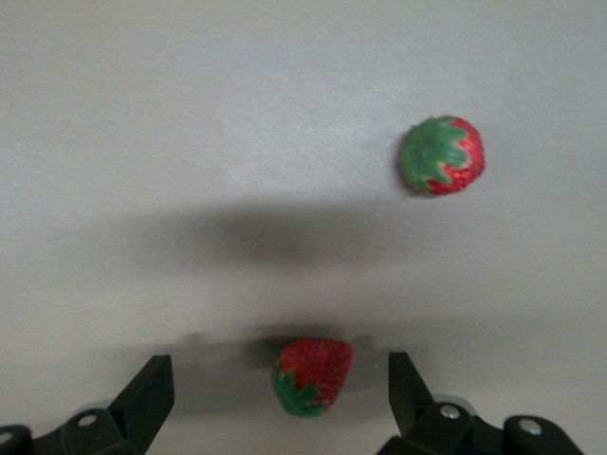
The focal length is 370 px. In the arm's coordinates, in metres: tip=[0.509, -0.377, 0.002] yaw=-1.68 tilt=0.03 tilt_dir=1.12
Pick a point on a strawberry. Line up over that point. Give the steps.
Strawberry: pixel (313, 373)
Spot straight below the gripper: (281, 362)
Gap right in the picture ≈ 0.014 m
Gap up in the picture ≈ 0.001 m
Picture right, in the arm's axes = (cos(yaw), sin(yaw)) = (cos(-1.68), sin(-1.68)) = (-0.109, -0.994)
Picture up, in the arm's axes = (-sin(yaw), cos(yaw)) = (0.994, -0.109)
Move = gap right · picture right + gap up · picture up = 0.014 · (-0.109, -0.994) + 0.001 · (0.994, -0.109) = (-0.001, -0.014) m
New position = tip + move = (0.509, -0.377) + (-0.001, -0.014) = (0.508, -0.391) m
Length of the move = √((-0.001)² + (-0.014)²) = 0.014 m
Lined up before the move (within 0.02 m)? 0.014 < 0.02, so yes
